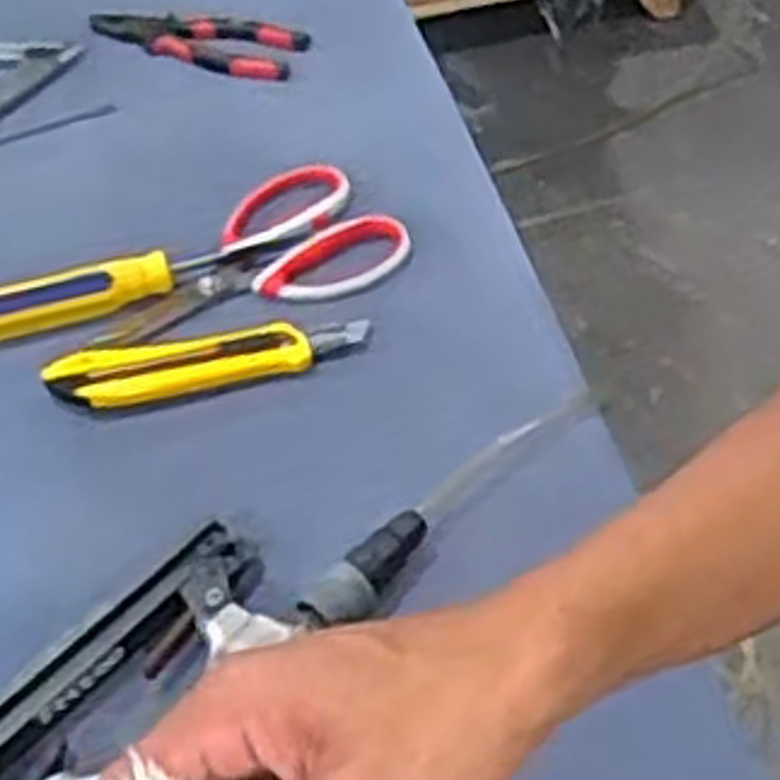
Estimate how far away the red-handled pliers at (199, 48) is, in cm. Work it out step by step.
Edge pixels: (90, 23), (309, 50)
True size across the view ≈ 15.6 cm
Size in pixels = √((309 - 90)² + (50 - 23)²) = 221 px
Focal length ≈ 1390 px
Distance = focal length · true size / size in pixels = 1390 · 15.6 / 221 = 98.1 cm
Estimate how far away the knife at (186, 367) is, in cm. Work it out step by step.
Edge pixels: (47, 390), (370, 340)
True size across the view ≈ 18.0 cm
Size in pixels = √((370 - 47)² + (390 - 340)²) = 327 px
Distance = focal length · true size / size in pixels = 1390 · 18.0 / 327 = 76.5 cm
